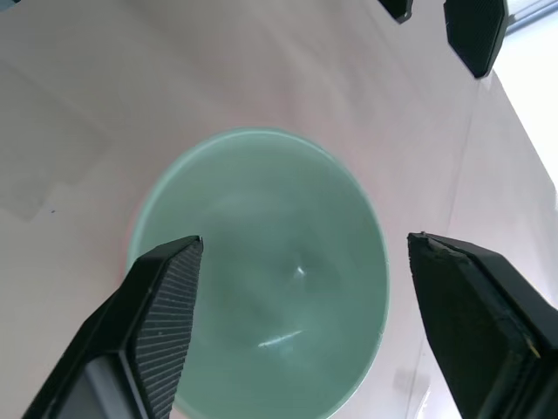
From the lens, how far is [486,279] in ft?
0.220

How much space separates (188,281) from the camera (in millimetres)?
88

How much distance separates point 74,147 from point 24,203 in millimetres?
34

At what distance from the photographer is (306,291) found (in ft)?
0.598

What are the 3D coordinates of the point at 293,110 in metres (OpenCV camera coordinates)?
(0.014, -0.074, 0.257)

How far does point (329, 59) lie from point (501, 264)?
0.871 ft

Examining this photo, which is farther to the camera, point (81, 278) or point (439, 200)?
point (439, 200)

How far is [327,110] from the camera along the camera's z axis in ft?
0.926

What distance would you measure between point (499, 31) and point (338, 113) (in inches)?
5.56

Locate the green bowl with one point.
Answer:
(261, 279)

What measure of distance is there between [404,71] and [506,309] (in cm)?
37.2

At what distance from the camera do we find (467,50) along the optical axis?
0.552 ft

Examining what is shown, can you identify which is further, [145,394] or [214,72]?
[214,72]

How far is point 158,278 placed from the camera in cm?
7.0

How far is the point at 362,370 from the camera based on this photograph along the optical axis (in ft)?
0.479

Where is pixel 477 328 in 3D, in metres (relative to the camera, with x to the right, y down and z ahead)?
(0.040, 0.024, 0.067)

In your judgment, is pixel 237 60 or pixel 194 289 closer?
pixel 194 289

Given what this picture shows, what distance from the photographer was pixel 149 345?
0.205 ft
